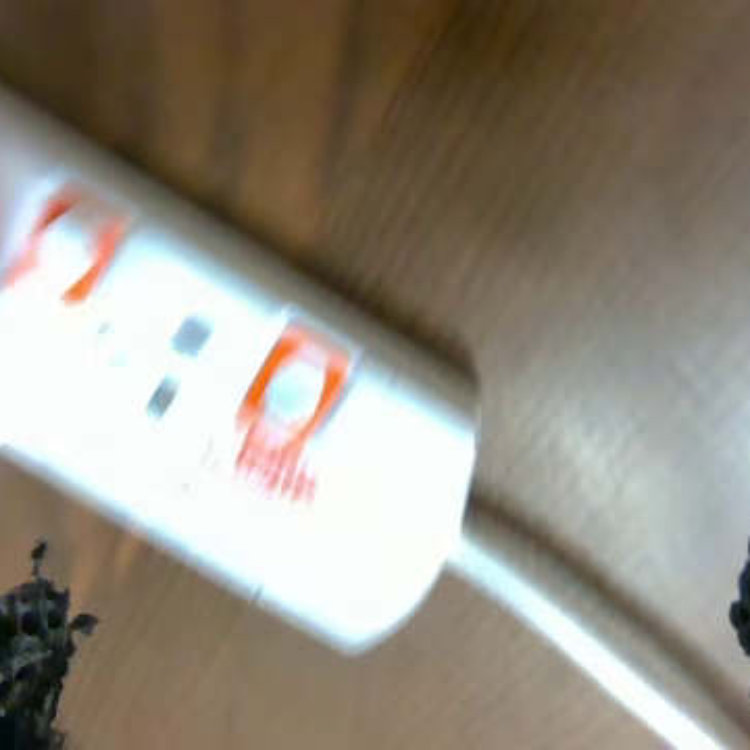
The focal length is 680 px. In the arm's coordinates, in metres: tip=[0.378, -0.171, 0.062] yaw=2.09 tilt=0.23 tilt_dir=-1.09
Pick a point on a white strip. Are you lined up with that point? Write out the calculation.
White strip: pixel (476, 563)
Going straight down, the gripper lands at: (426, 460)
Error right in the image: about 0.011 m
Error up in the image: about -0.037 m
Image right, in the arm's axes = (cos(yaw), sin(yaw)) = (cos(2.09), sin(2.09)) = (-0.496, 0.868)
Image up, in the arm's axes = (-sin(yaw), cos(yaw)) = (-0.868, -0.496)
Move = error right * image right + error up * image up = 0.011 * (-0.496, 0.868) + (-0.037) * (-0.868, -0.496) = (0.027, 0.028) m
Goal = tip + move = (0.378, -0.171) + (0.027, 0.028) = (0.405, -0.143) m
Distance to move = sqrt(0.027^2 + 0.028^2) = 0.039 m
Lined up (within 0.02 m)? 0.039 >= 0.02, so no
